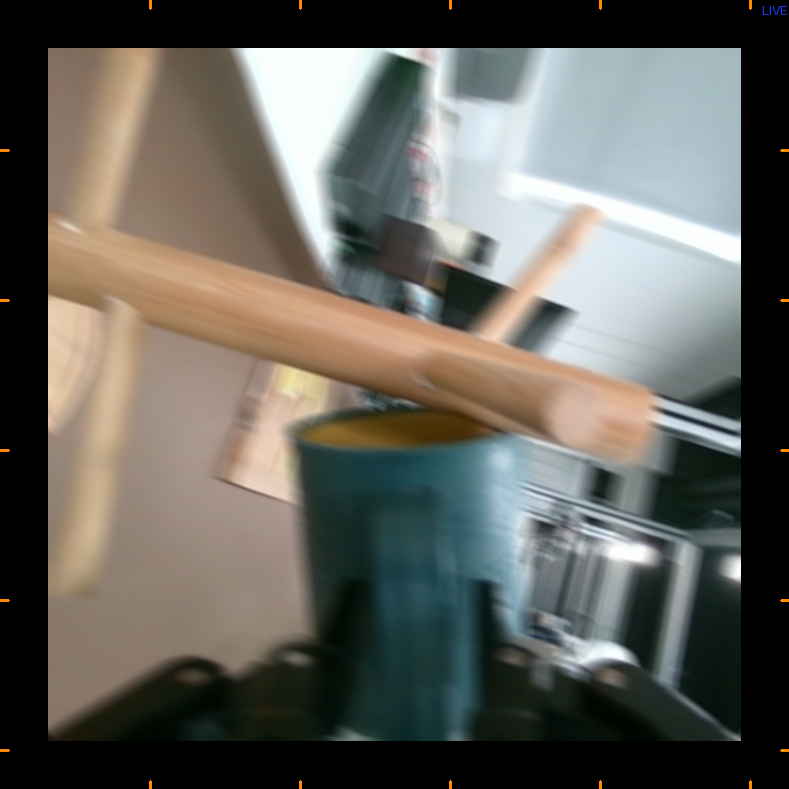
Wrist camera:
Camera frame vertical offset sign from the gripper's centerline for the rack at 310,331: Up
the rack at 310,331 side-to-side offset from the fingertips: 3 cm left
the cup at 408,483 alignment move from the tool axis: 0 cm left and 4 cm up
